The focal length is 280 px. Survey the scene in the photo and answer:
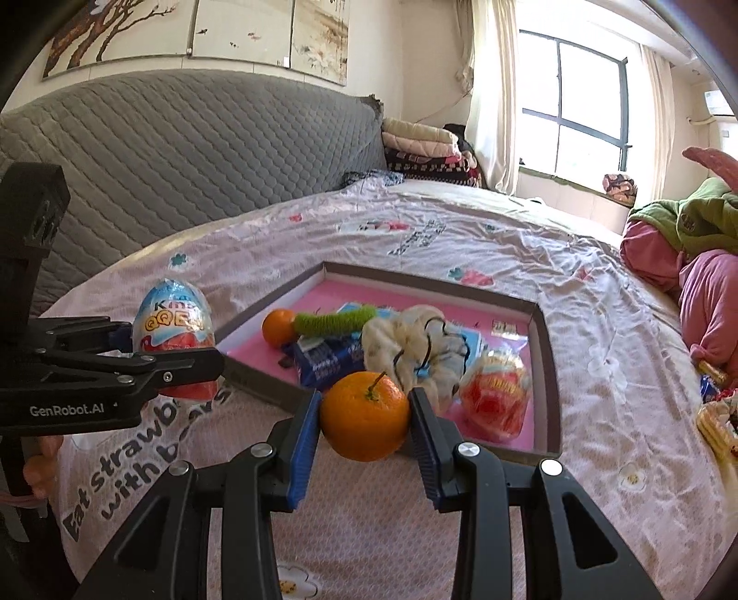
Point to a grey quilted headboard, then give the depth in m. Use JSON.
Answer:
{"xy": [185, 148], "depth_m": 0.576}

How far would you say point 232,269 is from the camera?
42.5 centimetres

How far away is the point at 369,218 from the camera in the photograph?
0.667 meters

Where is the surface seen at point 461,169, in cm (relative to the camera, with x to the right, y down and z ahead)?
(63.6, -102.9, 162.1)

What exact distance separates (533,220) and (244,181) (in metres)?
1.052

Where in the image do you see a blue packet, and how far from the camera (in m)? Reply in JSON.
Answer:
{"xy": [323, 358], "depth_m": 0.226}

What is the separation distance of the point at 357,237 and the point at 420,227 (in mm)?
171

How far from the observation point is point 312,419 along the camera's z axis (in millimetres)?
95

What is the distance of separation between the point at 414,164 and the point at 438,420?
195.8 cm

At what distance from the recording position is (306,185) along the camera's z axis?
108.8 cm

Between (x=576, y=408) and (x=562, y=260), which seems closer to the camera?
(x=576, y=408)

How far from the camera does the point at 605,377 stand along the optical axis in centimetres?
22.2

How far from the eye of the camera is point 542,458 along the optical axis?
13.4 cm

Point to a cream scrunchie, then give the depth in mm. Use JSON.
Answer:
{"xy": [415, 351], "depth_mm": 198}

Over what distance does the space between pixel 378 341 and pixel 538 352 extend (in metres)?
0.185

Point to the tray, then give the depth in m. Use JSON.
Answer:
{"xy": [549, 365], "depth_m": 0.215}

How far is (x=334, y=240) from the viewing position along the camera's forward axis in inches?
21.15

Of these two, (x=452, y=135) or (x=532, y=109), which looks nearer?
(x=452, y=135)

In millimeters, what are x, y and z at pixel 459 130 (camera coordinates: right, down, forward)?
(859, -1783, 2080)

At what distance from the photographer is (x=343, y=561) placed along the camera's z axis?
0.379 ft

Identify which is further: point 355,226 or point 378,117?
point 378,117
